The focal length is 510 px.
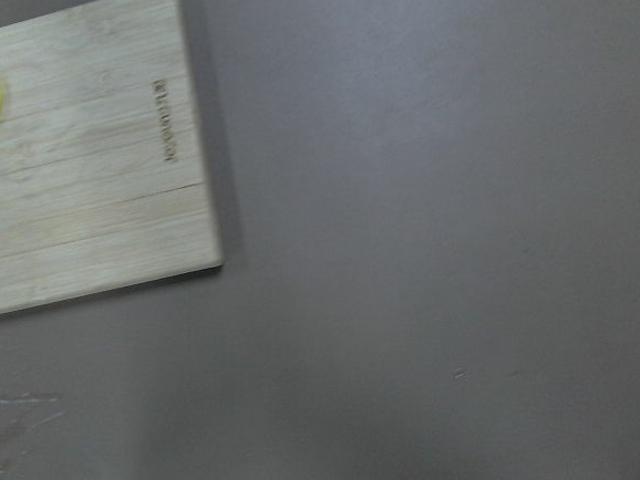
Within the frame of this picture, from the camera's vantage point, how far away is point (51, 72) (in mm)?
422

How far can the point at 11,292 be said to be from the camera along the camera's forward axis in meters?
0.401

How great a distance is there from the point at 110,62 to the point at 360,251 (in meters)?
0.258

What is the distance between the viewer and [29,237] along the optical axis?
405 millimetres

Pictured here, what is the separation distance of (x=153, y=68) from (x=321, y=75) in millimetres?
137

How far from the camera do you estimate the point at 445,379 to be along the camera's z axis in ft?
1.246

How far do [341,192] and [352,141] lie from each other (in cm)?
4.3

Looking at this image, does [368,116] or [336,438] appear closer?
[336,438]

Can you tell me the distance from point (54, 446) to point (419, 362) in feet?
0.957

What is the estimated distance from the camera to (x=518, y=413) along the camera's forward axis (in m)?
0.373

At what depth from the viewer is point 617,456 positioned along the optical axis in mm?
363

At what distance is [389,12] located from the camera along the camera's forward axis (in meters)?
0.419

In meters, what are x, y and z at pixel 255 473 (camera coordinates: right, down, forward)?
(-0.049, 0.175, 0.383)

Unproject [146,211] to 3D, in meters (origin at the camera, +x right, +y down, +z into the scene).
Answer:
(-0.136, -0.022, 0.398)

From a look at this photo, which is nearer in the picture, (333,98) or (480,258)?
(480,258)

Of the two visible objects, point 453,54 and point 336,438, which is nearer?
point 336,438

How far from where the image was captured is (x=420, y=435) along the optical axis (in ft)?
1.235

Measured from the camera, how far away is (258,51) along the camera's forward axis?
1.393 ft

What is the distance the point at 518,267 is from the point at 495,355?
68mm

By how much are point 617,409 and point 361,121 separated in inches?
11.14

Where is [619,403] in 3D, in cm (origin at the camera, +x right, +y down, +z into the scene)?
(21.3, 11.6, 36.8)
